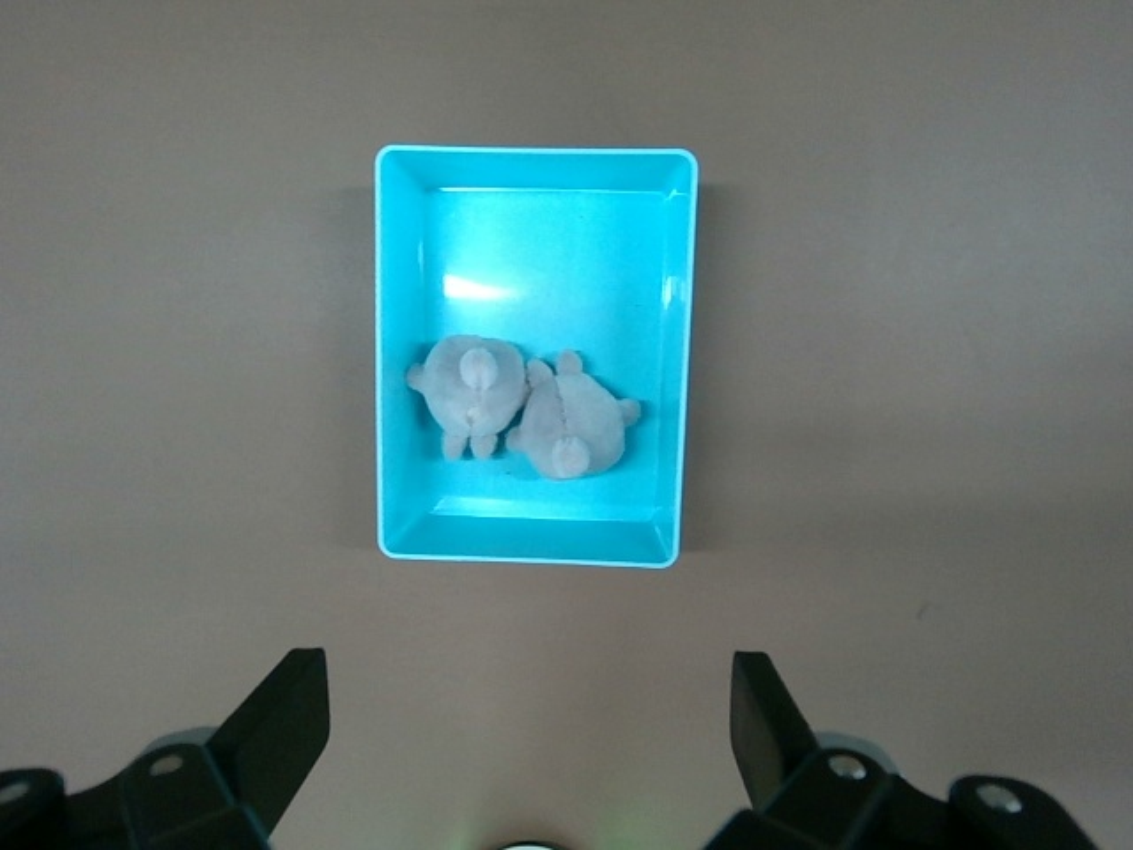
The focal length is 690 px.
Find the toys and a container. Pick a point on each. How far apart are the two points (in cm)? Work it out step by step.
Toys: at (530, 406), depth: about 59.2 cm
Container: at (531, 248), depth: about 61.5 cm
Difference in the image plane: about 14.2 cm
Depth difference = 61.5 - 59.2 = 2.3 cm
Total distance = sqrt(difference in the image plane^2 + depth difference^2) = sqrt(14.2^2 + 2.3^2) = 14.4 cm
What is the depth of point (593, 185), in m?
0.593
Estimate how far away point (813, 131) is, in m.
0.593
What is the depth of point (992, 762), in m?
0.674
